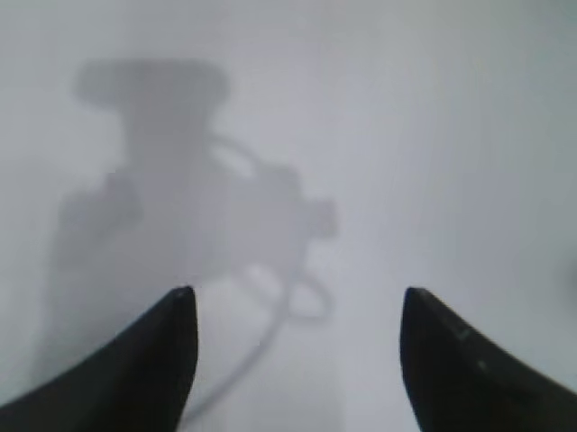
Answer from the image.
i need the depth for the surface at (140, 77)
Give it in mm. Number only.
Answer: 259
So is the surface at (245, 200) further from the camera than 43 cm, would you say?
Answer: No.
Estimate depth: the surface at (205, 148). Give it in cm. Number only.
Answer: 25.4
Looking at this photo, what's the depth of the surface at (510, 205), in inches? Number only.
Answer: 9.9
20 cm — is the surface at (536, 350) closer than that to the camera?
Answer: No.
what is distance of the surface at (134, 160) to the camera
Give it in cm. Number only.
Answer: 25.2
